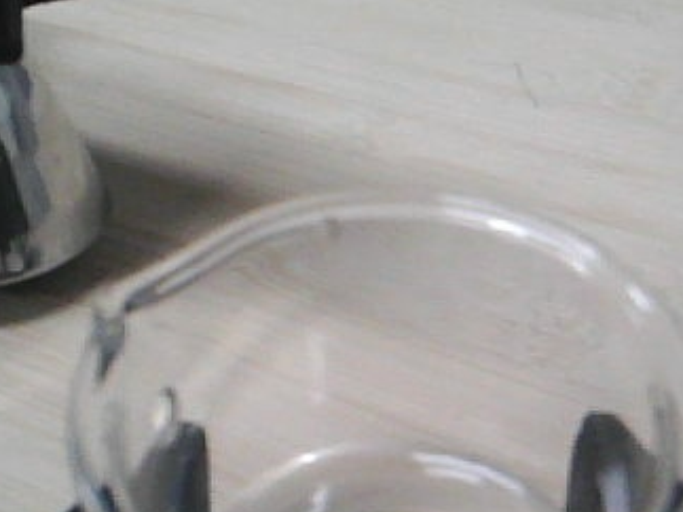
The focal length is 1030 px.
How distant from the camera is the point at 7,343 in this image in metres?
0.178

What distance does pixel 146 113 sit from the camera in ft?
0.762

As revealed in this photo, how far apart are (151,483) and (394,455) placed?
5.7cm

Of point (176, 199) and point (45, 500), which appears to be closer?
point (45, 500)

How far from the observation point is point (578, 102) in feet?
0.738

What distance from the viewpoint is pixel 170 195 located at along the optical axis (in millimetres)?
207

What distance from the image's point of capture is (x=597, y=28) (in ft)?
0.823

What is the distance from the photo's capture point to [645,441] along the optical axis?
0.107 m

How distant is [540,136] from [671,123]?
2.8 centimetres

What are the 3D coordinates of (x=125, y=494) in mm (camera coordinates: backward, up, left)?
(-97, -22, 19)

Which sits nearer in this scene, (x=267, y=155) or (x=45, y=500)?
(x=45, y=500)

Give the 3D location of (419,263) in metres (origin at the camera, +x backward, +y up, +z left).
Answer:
(-0.179, -0.001, -0.014)

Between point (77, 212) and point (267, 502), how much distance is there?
0.074 meters

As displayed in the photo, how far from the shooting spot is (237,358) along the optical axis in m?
0.164

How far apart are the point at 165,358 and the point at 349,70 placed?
4.00 inches

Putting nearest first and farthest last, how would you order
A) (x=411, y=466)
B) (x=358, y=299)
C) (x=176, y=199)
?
1. (x=411, y=466)
2. (x=358, y=299)
3. (x=176, y=199)

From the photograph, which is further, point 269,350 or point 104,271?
point 104,271

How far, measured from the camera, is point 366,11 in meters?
0.265

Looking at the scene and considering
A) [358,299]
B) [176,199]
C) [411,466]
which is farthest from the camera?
[176,199]

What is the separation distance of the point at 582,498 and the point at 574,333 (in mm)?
50

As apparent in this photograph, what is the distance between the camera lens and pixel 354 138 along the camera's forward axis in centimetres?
21.9

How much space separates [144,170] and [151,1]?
8.2cm

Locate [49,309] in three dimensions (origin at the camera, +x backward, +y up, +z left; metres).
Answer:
(-0.184, -0.009, 0.050)
